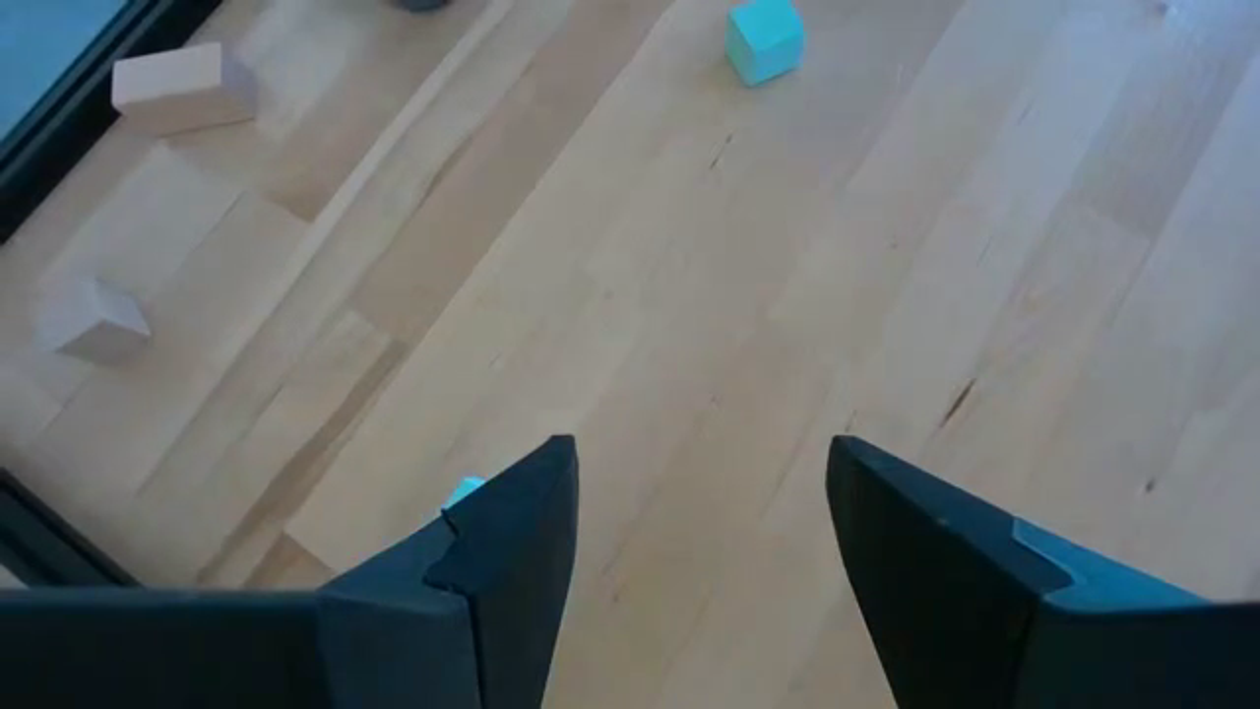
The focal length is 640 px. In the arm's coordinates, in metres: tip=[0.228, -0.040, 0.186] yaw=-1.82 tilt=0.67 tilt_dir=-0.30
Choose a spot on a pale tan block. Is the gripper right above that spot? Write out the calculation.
Pale tan block: pixel (186, 87)
Where the gripper would land: (642, 536)
Offset right in the picture ≈ -0.246 m
Offset up in the picture ≈ 0.228 m
Picture right, in the arm's axes = (cos(yaw), sin(yaw)) = (cos(-1.82), sin(-1.82)) = (-0.247, -0.969)
Picture up, in the arm's axes = (-sin(yaw), cos(yaw)) = (0.969, -0.247)
Move = offset right × picture right + offset up × picture up = -0.246 × (-0.247, -0.969) + 0.228 × (0.969, -0.247) = (0.282, 0.182) m
New position = tip + move = (0.228, -0.040) + (0.282, 0.182) = (0.510, 0.142) m
Length of the move = √(0.282² + 0.182²) = 0.336 m
Lined up (within 0.02 m)? 0.336 ≥ 0.02, so no
